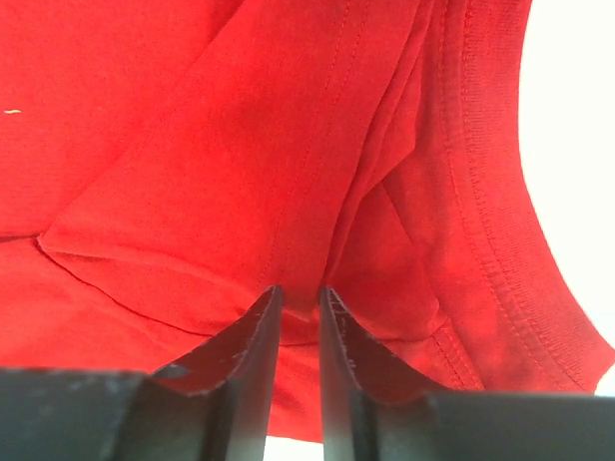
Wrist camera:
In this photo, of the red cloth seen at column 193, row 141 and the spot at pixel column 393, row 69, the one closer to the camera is the spot at pixel column 393, row 69.
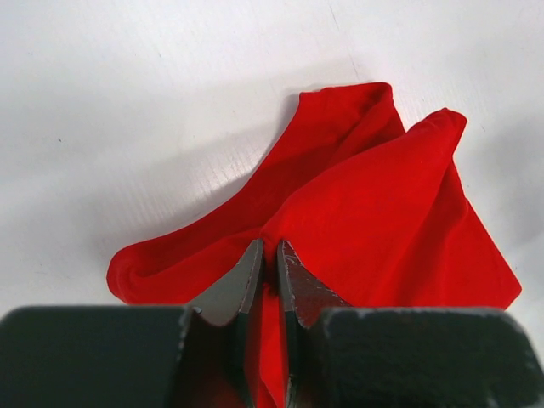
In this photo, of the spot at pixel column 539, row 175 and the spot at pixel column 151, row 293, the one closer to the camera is the spot at pixel column 151, row 293.
